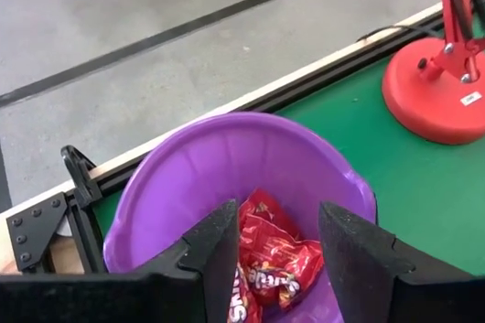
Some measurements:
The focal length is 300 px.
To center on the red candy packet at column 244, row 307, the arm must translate left.
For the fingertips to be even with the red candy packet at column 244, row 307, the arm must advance 8 centimetres.
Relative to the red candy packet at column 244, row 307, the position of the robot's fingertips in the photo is higher.
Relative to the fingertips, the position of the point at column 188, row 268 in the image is lower.
